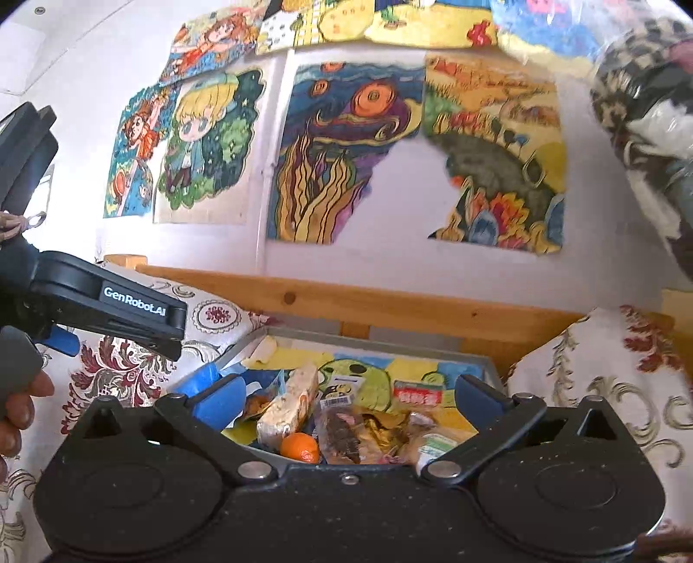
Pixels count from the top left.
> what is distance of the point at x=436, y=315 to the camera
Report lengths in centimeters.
Maybe 46.6 cm.
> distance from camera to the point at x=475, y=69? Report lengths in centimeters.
Around 46.1 cm.
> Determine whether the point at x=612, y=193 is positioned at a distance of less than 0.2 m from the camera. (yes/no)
No.
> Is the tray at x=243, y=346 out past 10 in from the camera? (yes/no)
Yes.
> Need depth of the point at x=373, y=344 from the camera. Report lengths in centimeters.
Maybe 48.2 cm.
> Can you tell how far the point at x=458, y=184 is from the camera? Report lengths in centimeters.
The point at x=458, y=184 sits about 50.0 cm away.
